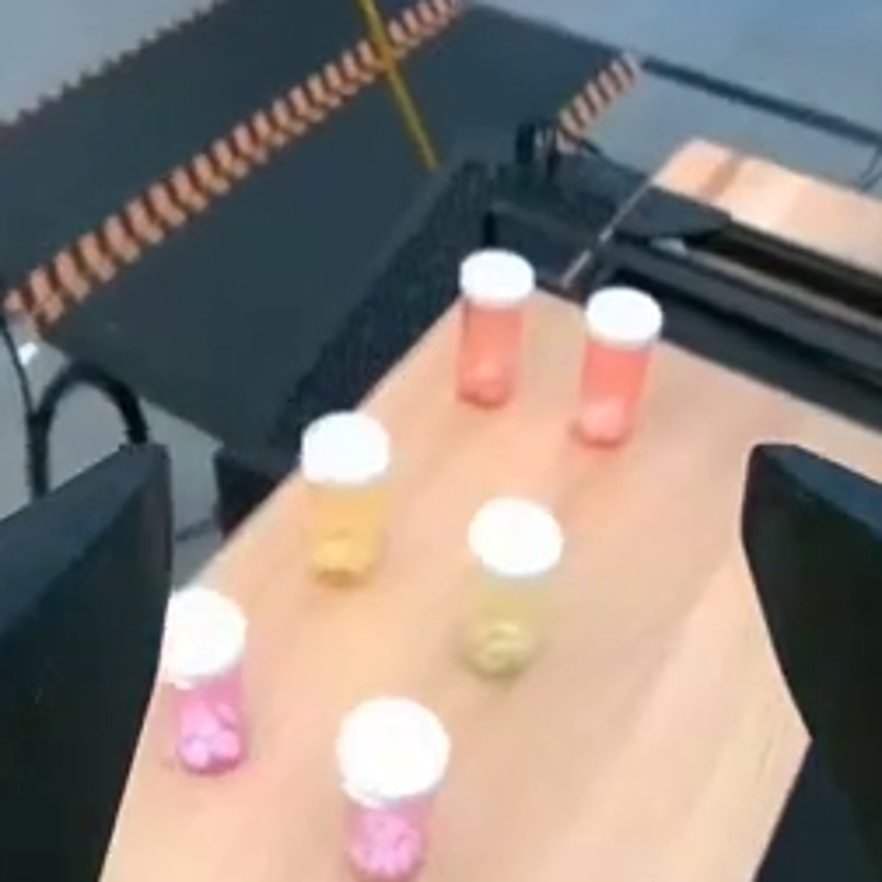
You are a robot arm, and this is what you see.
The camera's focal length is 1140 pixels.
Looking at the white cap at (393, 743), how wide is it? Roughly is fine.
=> 3 cm
